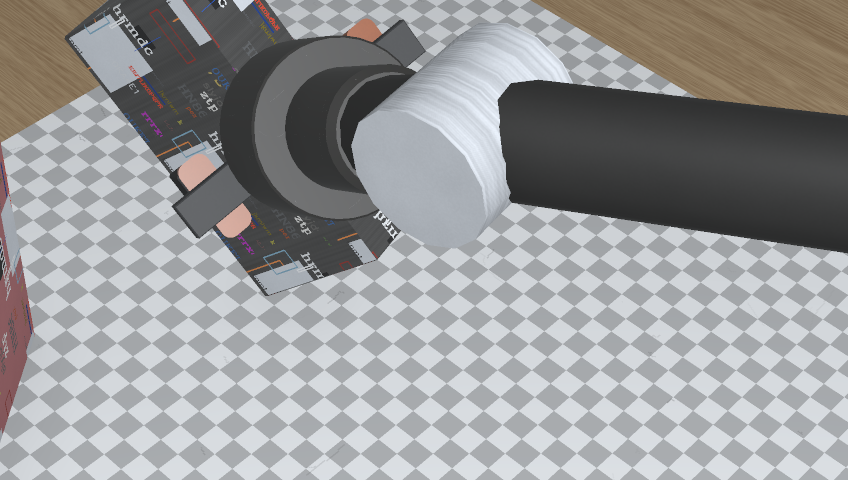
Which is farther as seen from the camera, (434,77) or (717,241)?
(717,241)

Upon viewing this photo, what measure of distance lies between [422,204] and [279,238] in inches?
10.78

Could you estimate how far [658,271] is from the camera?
897mm

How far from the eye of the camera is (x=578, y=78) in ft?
3.30

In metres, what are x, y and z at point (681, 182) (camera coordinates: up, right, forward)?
(0.017, 0.078, 0.506)

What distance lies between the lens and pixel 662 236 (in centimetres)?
91.6

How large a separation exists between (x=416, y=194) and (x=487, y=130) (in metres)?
0.03

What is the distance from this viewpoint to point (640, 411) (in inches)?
32.66

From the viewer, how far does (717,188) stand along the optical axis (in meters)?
0.50

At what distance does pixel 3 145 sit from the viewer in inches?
37.03

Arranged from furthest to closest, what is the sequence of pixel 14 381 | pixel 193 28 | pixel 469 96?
pixel 14 381
pixel 193 28
pixel 469 96

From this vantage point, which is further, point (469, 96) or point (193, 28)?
point (193, 28)

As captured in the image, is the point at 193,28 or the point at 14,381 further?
the point at 14,381

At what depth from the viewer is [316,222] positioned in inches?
31.07

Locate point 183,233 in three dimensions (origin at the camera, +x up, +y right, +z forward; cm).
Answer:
(0.3, -12.9, 90.0)

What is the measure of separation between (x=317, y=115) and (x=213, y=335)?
0.25 m

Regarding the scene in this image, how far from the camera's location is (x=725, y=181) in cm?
50.0

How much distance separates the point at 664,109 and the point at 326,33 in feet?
1.75

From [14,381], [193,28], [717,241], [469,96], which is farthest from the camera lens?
[717,241]

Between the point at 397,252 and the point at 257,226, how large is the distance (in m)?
0.11

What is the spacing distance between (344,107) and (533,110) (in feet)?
0.35

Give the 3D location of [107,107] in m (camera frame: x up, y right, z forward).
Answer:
(0.076, -0.182, 0.967)

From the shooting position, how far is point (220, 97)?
0.77 meters
